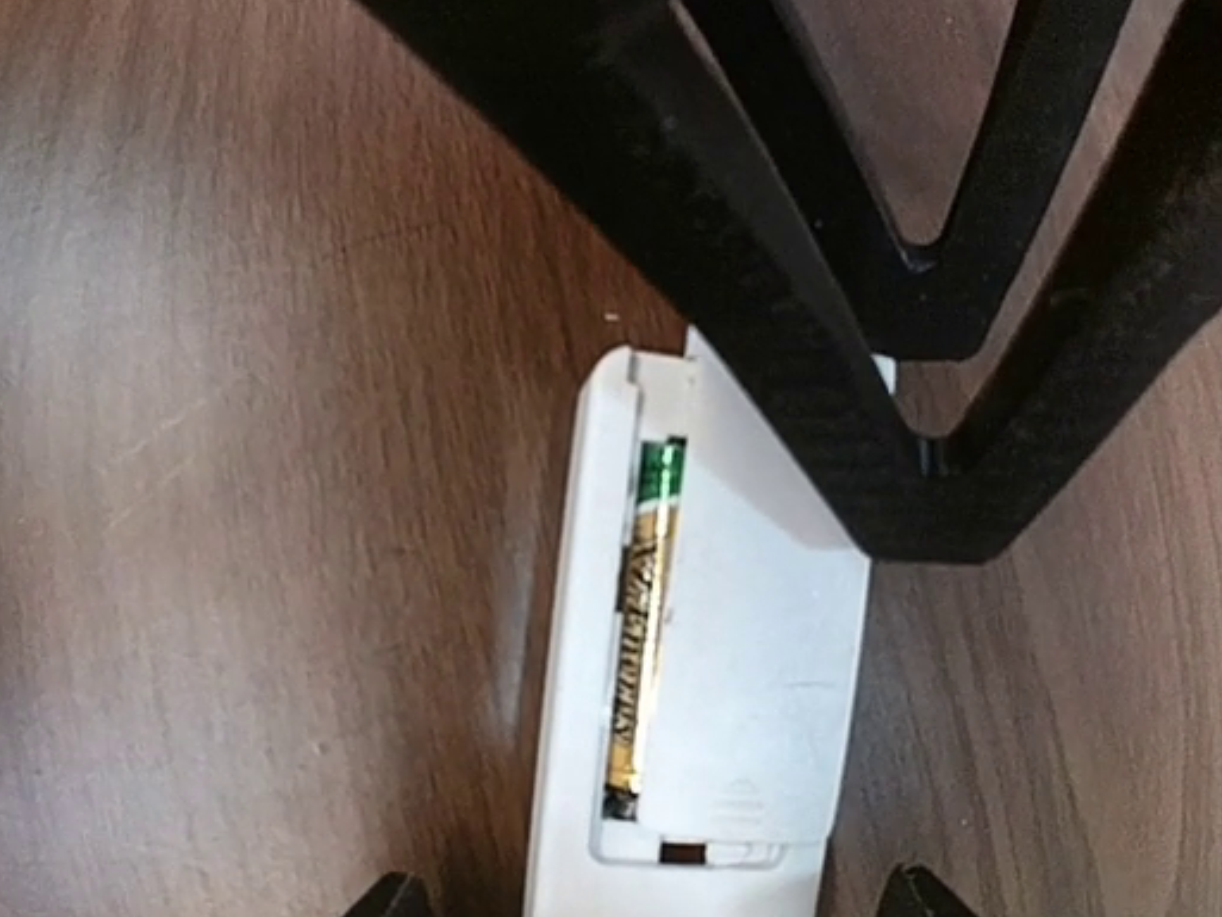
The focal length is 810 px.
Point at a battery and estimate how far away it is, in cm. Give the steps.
Pixel: (661, 472)
Edge pixels: (617, 818), (662, 442)
Size in the image = √((662 − 617)² + (818 − 442)²) = 379 px
True size ≈ 4.4 cm
Distance = focal length × true size ÷ size in the image = 810 × 4.4 ÷ 379 = 9.4 cm
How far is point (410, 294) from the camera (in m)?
0.111
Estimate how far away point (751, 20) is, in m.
0.082
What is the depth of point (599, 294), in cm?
11.6
